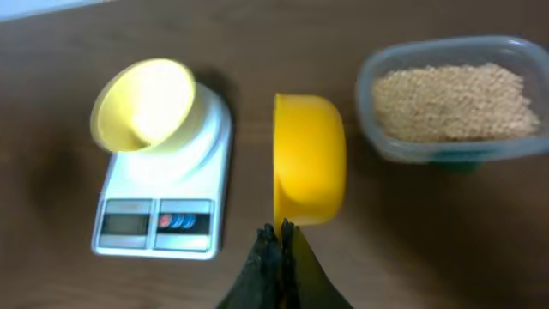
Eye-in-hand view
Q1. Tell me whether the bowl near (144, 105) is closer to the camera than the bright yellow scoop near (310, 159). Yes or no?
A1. no

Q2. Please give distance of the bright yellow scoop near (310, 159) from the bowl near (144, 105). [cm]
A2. 30 centimeters

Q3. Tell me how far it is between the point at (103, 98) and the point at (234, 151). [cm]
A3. 16 centimeters

